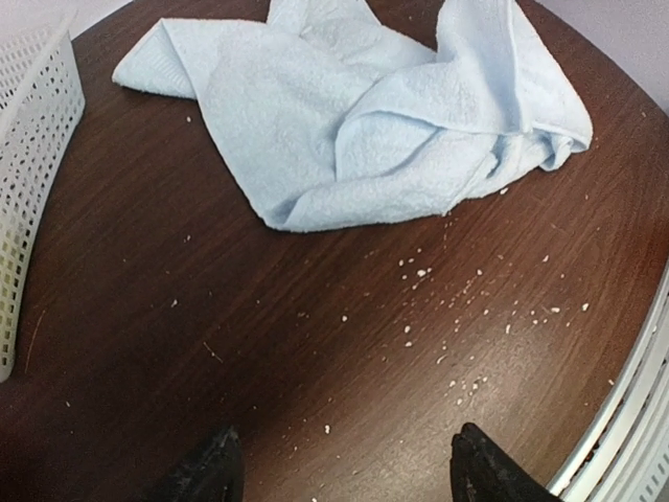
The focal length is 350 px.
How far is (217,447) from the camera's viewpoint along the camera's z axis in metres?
0.077

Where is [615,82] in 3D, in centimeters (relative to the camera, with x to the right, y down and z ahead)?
(36.9, -24.3, 33.6)

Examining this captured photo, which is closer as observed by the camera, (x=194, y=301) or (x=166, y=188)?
(x=194, y=301)

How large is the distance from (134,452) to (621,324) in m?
0.392

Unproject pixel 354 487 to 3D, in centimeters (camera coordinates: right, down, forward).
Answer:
(0.8, 14.3, 19.2)

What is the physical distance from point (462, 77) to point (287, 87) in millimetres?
135

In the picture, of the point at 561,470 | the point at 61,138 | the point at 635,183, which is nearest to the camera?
the point at 561,470

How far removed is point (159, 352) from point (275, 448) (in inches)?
3.92

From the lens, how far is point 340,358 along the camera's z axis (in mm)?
218

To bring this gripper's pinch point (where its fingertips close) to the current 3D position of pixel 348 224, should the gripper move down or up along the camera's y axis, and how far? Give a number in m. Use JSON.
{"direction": "up", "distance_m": 0.077}

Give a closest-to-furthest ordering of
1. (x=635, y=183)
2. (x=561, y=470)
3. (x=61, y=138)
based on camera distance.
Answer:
1. (x=561, y=470)
2. (x=61, y=138)
3. (x=635, y=183)

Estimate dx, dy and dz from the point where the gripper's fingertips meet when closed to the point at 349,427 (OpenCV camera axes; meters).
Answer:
(0.003, 0.051, 0.112)

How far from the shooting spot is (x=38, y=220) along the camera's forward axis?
0.221 m

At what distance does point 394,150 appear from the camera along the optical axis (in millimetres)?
239

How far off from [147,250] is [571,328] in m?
0.326

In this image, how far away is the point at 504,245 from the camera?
0.248 metres

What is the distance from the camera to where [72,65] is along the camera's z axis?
218 mm

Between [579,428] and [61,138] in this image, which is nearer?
[579,428]

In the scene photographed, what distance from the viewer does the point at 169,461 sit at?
0.189 meters

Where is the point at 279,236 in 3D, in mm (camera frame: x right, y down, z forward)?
(-44, -17, 240)

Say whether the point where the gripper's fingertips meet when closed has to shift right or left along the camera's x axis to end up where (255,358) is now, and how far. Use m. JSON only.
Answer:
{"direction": "left", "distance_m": 0.057}

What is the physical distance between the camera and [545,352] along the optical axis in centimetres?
22.4

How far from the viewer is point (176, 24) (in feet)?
0.802

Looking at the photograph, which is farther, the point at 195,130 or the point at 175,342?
the point at 195,130

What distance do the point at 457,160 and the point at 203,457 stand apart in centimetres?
22.1

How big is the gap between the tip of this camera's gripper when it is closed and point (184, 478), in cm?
4.8

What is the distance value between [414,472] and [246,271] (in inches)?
6.86
